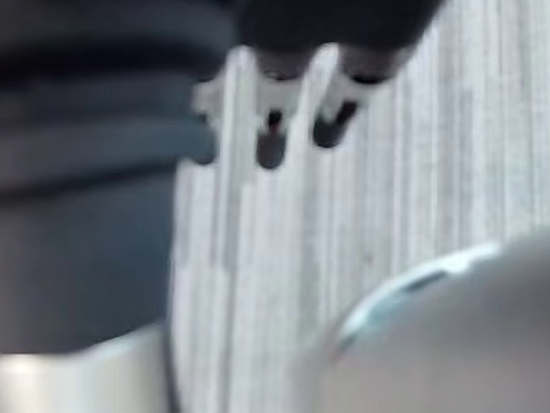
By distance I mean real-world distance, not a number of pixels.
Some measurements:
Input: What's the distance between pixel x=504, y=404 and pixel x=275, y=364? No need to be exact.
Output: It's about 50 cm.
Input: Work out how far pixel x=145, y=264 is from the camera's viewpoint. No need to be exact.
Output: 5 cm, roughly.
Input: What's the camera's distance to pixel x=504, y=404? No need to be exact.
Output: Close to 12 cm.
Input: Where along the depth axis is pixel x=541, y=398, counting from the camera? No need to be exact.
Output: I'd estimate 11 cm.
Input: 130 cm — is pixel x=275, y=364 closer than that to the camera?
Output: Yes.
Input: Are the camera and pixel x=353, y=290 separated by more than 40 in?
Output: No.
